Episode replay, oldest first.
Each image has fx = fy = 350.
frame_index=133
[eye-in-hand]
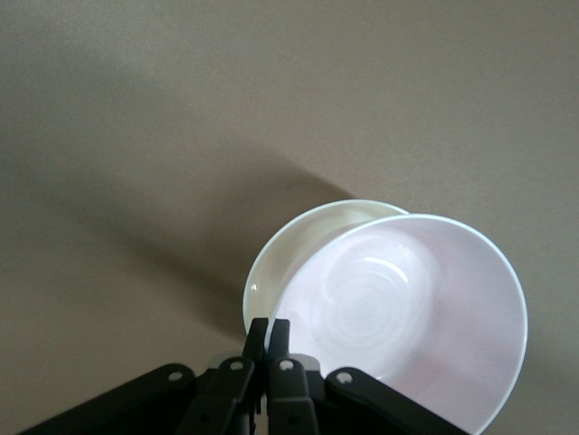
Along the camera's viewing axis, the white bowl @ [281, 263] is 21.7 centimeters out.
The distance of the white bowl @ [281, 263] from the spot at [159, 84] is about 12.5 centimeters.
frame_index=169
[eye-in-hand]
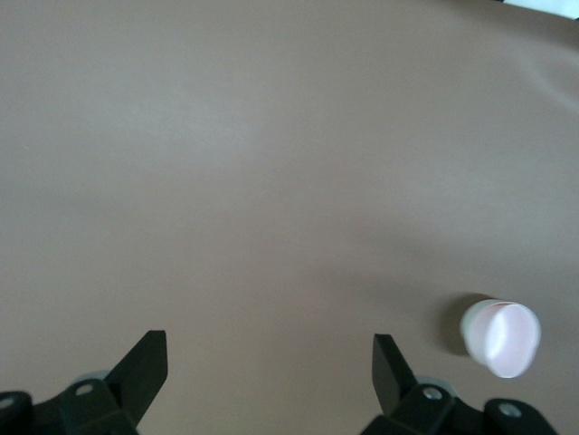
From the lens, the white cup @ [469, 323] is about 59.4 centimeters away.
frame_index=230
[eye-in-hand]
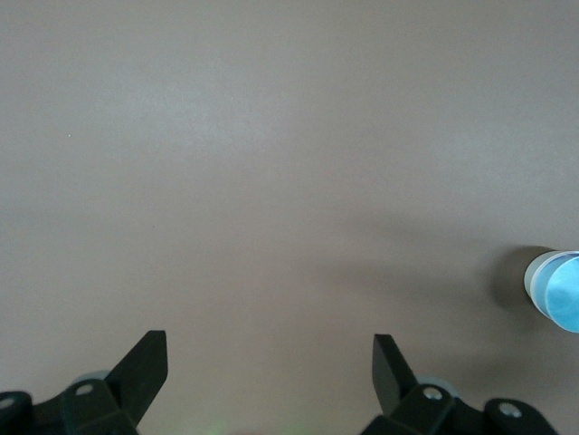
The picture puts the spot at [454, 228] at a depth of 59.2 centimeters.
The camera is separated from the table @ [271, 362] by 64.0 centimeters.
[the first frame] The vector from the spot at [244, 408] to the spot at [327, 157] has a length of 15.0 centimeters.
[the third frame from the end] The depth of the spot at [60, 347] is 22.0 centimeters.
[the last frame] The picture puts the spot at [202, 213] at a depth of 60.4 centimeters.
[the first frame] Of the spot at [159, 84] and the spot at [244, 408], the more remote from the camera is the spot at [159, 84].
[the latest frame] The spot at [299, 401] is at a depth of 65.0 centimeters.
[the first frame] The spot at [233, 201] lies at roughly 21.4 centimeters from the camera.
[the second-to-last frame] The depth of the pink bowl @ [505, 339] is 58.6 centimeters.
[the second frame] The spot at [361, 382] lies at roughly 63.9 centimeters from the camera.
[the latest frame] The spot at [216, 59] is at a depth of 56.3 centimeters.
